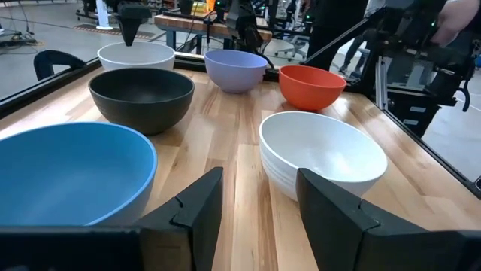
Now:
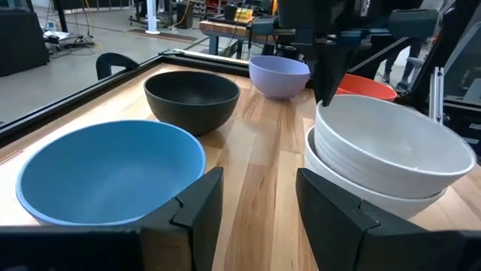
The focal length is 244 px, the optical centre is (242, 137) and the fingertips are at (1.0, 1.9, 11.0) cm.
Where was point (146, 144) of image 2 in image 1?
[94, 147]
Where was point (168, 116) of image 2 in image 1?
[118, 116]
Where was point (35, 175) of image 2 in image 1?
out of view
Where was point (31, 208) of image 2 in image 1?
out of view
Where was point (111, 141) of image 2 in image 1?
[52, 146]
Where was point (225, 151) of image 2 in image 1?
[183, 148]
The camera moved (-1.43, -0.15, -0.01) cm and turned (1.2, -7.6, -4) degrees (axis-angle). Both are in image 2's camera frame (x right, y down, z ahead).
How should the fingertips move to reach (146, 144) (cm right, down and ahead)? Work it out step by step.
Same point in image 1: (94, 147)
Lens distortion: small, but the parallax is too slight for a reliable depth
Depth ≈ 28.1 cm
Right of the camera = (x − centre x) × depth / focal length = (146 − 242) × 28.1 / 244 = -11.1 cm
Down from the camera = (y − centre y) × depth / focal length = (144 − 137) × 28.1 / 244 = 0.8 cm
Offset = (right, down, depth) − fingertips = (-11.1, 0.8, 28.1) − (1.0, 1.9, 11.0) = (-12.1, -1.1, 17.1) cm
If I closed now, would that point be between the fingertips? no
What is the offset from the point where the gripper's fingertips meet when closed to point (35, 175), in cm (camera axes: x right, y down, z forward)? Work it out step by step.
Same point in image 1: out of view, so can't triangulate
Depth ≈ 18.7 cm
Right of the camera = (x − centre x) × depth / focal length = (35 − 242) × 18.7 / 244 = -15.9 cm
Down from the camera = (y − centre y) × depth / focal length = (175 − 137) × 18.7 / 244 = 2.9 cm
Offset = (right, down, depth) − fingertips = (-15.9, 2.9, 18.7) − (1.0, 1.9, 11.0) = (-16.9, 1.0, 7.7) cm
If I closed now, would that point be between the fingertips? no
